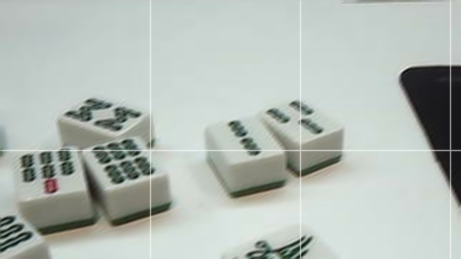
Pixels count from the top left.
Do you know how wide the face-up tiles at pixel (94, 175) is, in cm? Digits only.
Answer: 3.5
